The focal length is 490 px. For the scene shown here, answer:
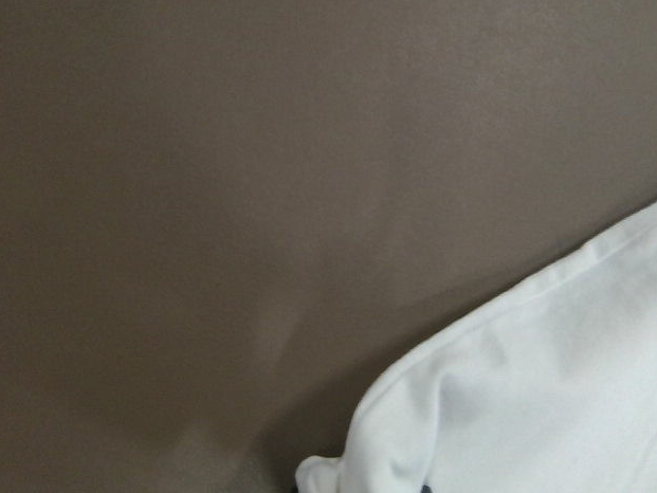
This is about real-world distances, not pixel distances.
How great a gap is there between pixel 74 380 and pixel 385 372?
8.9cm

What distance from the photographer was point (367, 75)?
153mm

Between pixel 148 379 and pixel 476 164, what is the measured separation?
12.3 centimetres

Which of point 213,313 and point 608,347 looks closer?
point 213,313

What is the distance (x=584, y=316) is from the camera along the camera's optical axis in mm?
177

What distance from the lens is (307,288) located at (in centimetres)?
15.1

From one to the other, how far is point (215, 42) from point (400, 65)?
0.057m

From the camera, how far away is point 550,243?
17.5 cm

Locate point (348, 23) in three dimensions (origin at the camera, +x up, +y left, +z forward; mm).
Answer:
(68, -6, 151)

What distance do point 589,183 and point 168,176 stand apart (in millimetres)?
144

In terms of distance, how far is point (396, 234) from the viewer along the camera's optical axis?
15.9 centimetres

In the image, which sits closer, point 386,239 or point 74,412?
point 74,412

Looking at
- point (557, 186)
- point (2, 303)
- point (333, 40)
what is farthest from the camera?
point (557, 186)

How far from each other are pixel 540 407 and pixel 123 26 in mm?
176

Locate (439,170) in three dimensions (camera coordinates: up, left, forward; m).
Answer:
(0.025, -0.036, 0.162)

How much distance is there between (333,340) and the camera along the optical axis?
15.4cm

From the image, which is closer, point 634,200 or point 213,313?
point 213,313

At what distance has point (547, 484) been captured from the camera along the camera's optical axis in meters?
0.172

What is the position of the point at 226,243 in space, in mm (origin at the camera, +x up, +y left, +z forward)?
(1, 30, 144)

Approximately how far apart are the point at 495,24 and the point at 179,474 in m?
0.173

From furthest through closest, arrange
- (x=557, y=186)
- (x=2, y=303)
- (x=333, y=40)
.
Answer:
1. (x=557, y=186)
2. (x=333, y=40)
3. (x=2, y=303)

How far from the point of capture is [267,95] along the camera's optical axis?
14.5 cm

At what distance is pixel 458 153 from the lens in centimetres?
16.3
